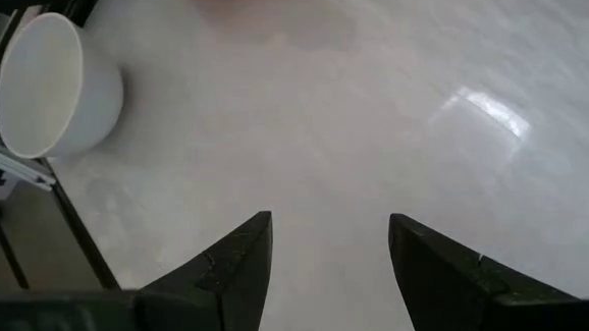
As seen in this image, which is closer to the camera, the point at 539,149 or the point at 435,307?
the point at 435,307

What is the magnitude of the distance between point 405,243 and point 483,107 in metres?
0.176

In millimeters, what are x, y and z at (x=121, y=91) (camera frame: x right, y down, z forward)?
(-190, -82, 362)

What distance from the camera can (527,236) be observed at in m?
0.200

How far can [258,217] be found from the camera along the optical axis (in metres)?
0.099

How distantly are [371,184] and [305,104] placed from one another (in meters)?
0.091

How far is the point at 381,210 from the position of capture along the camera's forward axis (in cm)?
24.4

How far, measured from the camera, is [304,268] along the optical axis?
26.7cm

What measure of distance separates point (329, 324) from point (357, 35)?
0.233 metres

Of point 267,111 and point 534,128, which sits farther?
point 267,111

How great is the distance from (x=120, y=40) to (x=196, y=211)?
261 millimetres

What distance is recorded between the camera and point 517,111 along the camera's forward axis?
0.692 feet

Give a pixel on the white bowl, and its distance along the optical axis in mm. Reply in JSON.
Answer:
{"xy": [47, 87], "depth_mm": 391}

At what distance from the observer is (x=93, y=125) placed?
1.111 feet

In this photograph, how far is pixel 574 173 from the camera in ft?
0.634

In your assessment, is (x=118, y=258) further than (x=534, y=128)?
Yes

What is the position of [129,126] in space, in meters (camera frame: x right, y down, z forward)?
(-0.196, -0.046, 0.393)

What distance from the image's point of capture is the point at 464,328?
0.063 meters
